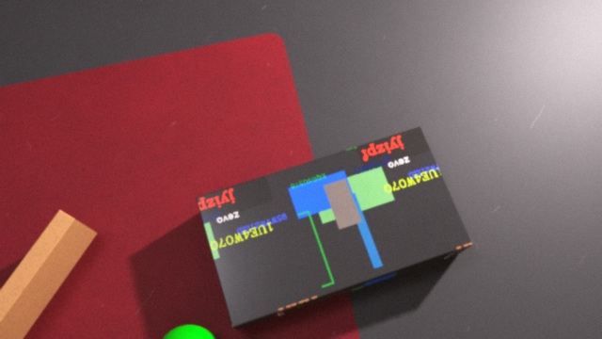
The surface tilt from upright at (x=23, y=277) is 90°.
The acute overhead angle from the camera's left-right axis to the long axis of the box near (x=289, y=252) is 19°.
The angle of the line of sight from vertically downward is 19°.
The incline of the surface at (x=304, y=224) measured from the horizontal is 0°.
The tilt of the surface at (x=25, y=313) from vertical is 0°.
